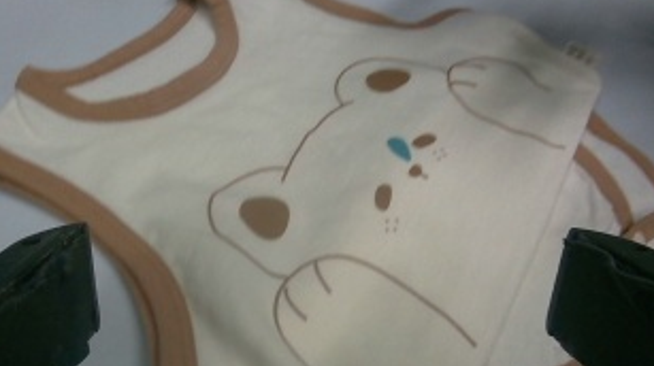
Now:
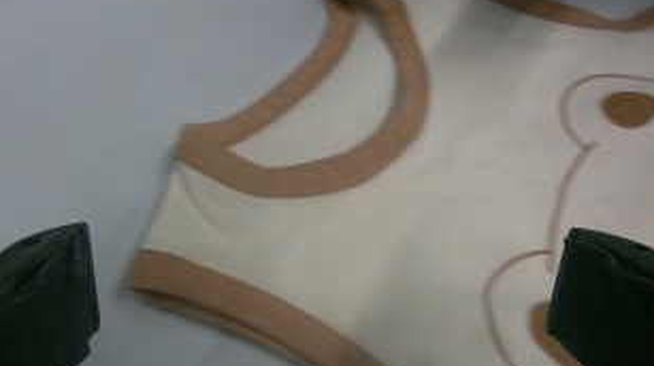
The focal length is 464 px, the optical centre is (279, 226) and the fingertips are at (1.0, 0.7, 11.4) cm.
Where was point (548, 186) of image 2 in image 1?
[303, 127]
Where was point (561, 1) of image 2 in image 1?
[365, 8]
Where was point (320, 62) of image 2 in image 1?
[154, 38]
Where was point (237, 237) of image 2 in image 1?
[50, 142]
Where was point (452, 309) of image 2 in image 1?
[191, 196]
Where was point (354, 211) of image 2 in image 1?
[142, 133]
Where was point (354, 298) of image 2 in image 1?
[123, 185]
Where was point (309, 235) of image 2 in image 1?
[104, 145]
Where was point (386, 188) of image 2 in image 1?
[173, 120]
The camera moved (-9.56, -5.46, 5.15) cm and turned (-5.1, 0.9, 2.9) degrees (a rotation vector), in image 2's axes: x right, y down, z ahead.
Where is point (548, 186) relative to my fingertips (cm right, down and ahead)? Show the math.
Same point in image 1: (303, 127)
Lens distortion: small
Without the rotation = (303, 127) rotated by (5.1, -0.9, -2.9) degrees = (290, 82)
Shift in x = 290 - 548 = -258 px
Pixels from centre = 290 - 279 = 11 px
Depth = (focal length * move right - pixels from centre * move ahead) / shift = (464 * (-9.56) - 11 * 5.15) / (-258) = (-4435.84 - 56.65) / (-258) = -4492.49 / (-258) = 17.4 cm
Right of the camera = (x - centre x) * depth / focal length = (548 - 279) * 17.4 / 464 = 10.1 cm
Down from the camera = (y - centre y) * depth / focal length = (186 - 226) * 17.4 / 464 = -1.5 cm
Offset = (right, down, depth) - fingertips = (10.1, -1.5, 17.4) - (1.0, 0.7, 11.4) = (9.1, -2.2, 6.0) cm
Would the fingertips close on that exact spot? no
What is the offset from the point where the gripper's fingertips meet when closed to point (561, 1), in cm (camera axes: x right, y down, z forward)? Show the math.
Same point in image 1: (365, 8)
Lens distortion: small
Without the rotation = (365, 8) rotated by (5.1, -0.9, -2.9) degrees = (349, -48)
Shift in x = 349 - 561 = -212 px
Pixels from centre = 349 - 279 = 70 px
Depth = (focal length * move right - pixels from centre * move ahead) / shift = (464 * (-9.56) - 70 * 5.15) / (-212) = (-4435.84 - 360.5) / (-212) = -4796.34 / (-212) = 22.6 cm
Right of the camera: about 13.9 cm
Down from the camera: about -11.1 cm
Offset = (right, down, depth) - fingertips = (13.9, -11.1, 22.6) - (1.0, 0.7, 11.4) = (12.9, -11.8, 11.2) cm
Would the fingertips close on that exact spot? no
